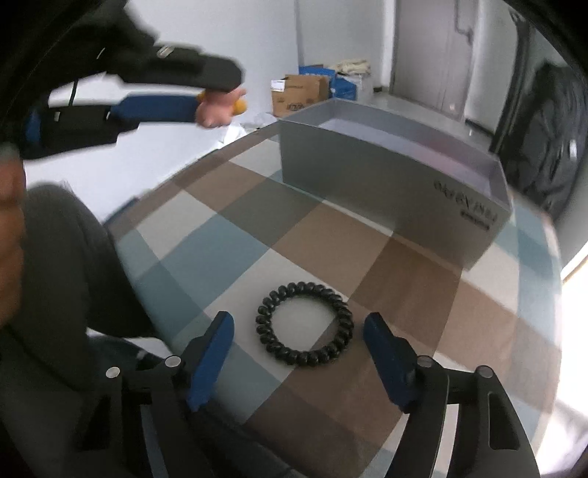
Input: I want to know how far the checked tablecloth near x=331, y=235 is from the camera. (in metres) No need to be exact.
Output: 0.16 m
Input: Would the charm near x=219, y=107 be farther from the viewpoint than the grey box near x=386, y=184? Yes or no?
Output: No
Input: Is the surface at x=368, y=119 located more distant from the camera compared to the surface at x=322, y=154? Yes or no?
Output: Yes
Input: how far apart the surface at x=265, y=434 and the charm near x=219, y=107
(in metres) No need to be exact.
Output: 0.16 m
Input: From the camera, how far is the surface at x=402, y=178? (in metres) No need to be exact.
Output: 0.13 m
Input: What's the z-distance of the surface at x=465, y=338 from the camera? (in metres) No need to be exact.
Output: 0.11 m
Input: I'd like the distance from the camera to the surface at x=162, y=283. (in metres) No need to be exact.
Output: 0.14 m
